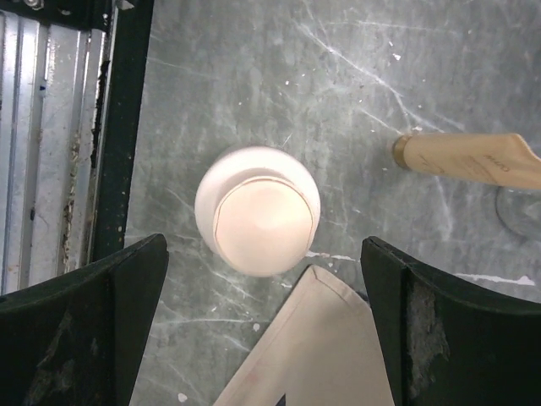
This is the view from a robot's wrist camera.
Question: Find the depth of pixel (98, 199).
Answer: 29.2 centimetres.

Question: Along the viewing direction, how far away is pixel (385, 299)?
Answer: 11.8 centimetres.

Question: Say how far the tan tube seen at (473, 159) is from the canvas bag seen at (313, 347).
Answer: 23.4 centimetres.

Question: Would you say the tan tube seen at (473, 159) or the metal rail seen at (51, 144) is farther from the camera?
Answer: The metal rail.

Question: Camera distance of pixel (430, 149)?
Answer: 25.0 centimetres.

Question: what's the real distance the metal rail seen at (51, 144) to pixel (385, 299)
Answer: 28.6 centimetres.

